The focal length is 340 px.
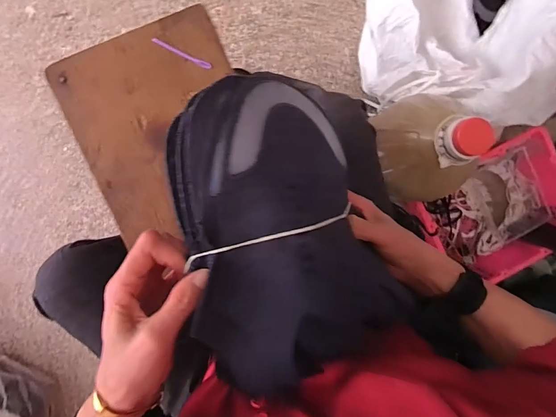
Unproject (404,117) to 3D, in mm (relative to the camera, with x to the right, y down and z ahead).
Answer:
(230, -167, 617)

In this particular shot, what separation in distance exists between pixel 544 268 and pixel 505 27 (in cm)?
61.7

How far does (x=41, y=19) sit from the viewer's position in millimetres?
828

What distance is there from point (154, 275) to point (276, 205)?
13.7 centimetres

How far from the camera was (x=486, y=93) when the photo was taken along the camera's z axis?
0.623m

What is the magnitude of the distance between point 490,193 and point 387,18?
0.556 meters

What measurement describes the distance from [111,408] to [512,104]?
73.7 centimetres

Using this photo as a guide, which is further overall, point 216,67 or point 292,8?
point 292,8

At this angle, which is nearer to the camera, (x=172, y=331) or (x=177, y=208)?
(x=172, y=331)

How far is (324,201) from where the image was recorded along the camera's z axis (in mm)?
306

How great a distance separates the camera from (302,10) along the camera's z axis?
2.868 ft

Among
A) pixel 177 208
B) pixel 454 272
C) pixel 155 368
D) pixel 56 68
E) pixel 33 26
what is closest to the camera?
pixel 155 368

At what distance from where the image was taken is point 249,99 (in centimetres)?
27.2

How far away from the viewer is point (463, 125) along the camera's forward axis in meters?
0.501

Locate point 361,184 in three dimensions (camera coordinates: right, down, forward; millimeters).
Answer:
(116, -34, 466)

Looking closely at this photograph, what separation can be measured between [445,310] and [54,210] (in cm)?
89.8

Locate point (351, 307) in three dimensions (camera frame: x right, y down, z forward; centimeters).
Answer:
(6.5, 8.8, 30.0)

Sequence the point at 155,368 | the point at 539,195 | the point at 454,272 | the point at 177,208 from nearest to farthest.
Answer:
the point at 155,368 → the point at 177,208 → the point at 454,272 → the point at 539,195

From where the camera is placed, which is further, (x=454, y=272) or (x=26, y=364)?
(x=26, y=364)

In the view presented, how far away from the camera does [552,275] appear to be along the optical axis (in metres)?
0.890

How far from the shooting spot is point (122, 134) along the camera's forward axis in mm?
455

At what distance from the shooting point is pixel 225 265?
0.251 meters

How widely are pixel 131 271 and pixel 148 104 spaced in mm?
283
